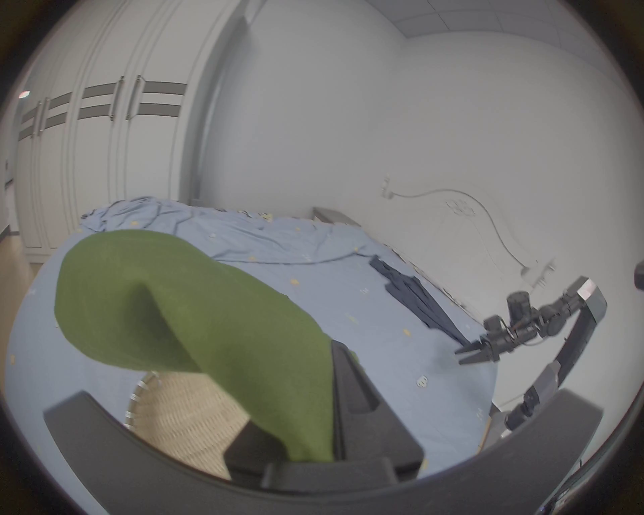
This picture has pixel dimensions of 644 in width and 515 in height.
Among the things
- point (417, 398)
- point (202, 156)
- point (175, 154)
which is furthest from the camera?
point (202, 156)

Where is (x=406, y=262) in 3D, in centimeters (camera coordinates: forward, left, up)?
(127.2, -65.5, -3.6)

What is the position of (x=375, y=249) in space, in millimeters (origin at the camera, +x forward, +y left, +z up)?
(1144, -364, 50)

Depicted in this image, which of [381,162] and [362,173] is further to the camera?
[362,173]

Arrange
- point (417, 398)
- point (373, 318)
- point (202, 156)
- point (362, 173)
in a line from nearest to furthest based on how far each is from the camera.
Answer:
point (417, 398) < point (373, 318) < point (202, 156) < point (362, 173)

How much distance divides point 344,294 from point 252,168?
1.329 metres

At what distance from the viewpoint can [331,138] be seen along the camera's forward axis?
1.502 meters

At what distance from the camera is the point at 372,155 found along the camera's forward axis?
1.596 m

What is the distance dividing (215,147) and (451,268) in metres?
1.967

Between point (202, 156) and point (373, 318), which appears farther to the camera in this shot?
point (202, 156)

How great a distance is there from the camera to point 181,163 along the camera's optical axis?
0.708 meters

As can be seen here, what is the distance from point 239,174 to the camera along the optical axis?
4.322 ft

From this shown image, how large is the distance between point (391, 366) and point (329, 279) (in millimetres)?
401

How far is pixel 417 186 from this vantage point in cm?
121.1

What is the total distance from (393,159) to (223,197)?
1575 mm

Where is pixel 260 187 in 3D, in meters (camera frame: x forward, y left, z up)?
(1.466, 0.564, 0.637)

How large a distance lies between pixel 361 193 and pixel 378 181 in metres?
0.226

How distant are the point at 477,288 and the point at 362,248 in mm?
808

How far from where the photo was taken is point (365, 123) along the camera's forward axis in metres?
1.541

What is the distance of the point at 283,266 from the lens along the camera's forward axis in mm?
684

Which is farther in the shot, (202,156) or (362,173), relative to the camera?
(362,173)

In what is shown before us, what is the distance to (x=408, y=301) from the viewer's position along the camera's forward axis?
75.8cm

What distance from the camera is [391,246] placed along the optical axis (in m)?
1.421
